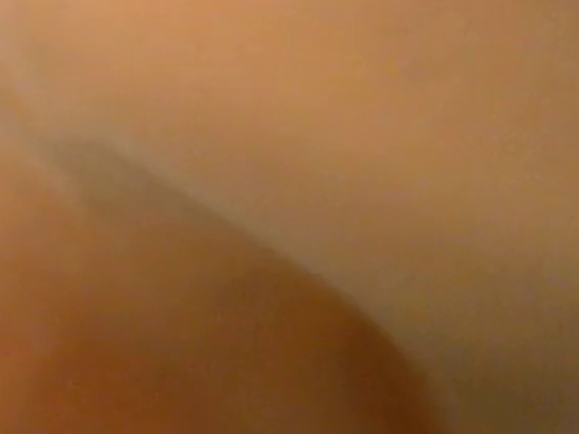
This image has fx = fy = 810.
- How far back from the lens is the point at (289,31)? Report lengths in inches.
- ~3.2 inches.
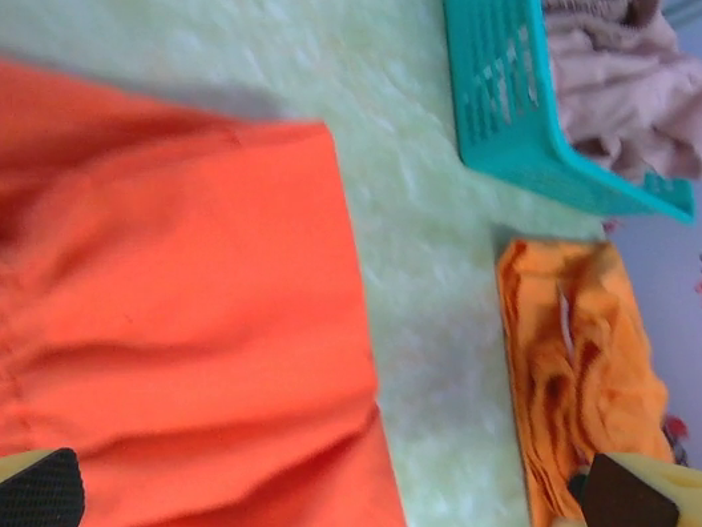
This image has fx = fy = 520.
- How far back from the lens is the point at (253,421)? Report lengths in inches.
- ~9.9 inches.
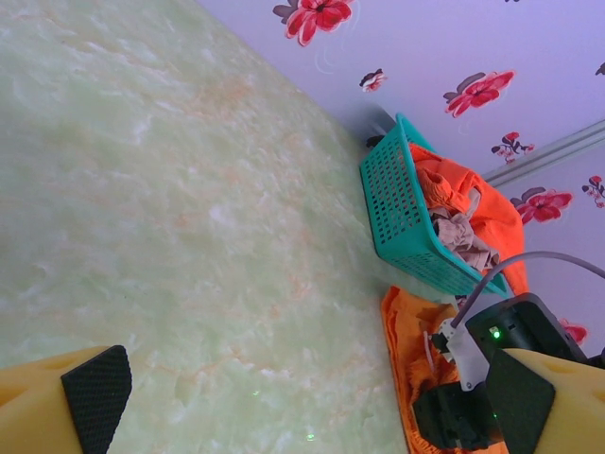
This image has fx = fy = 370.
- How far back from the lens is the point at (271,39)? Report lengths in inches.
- ~20.8 inches.
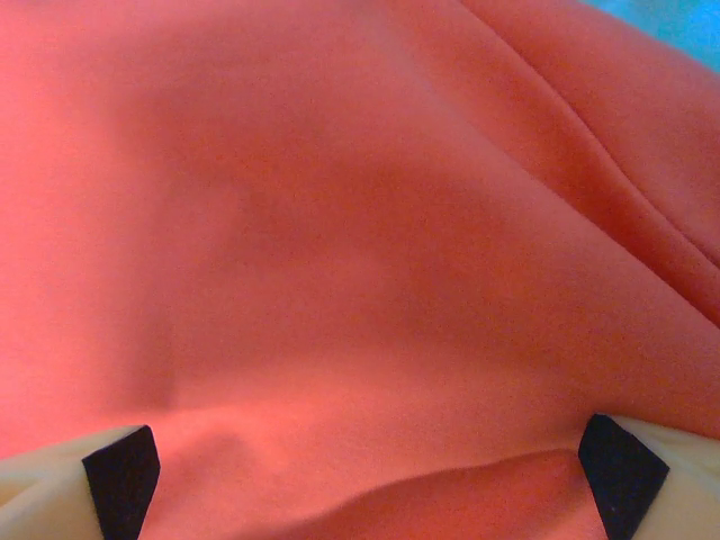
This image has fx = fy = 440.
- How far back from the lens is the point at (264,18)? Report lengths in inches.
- ~3.9 inches.
